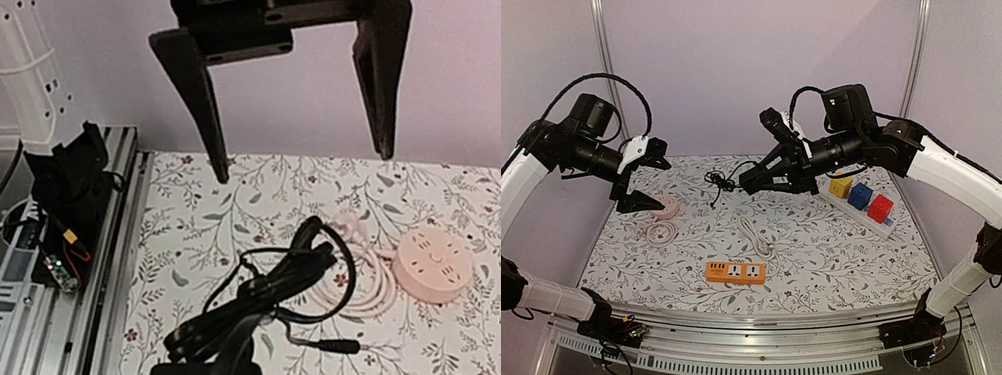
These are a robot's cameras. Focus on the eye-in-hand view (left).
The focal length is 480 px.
(1) the black plug at (258, 301) or pixel (417, 319) nearer to camera
Solution: black plug at (258, 301)
(2) Find the depth of pixel (339, 328). Give it in cm. Digits only.
Solution: 51.5
(3) Tell me how far into the scene pixel (144, 41) sits, measured from the camera. Give it in cm. Digits only.
Solution: 65.7
(4) depth from camera for pixel (130, 92)
Give it in cm. Digits only.
Solution: 71.3
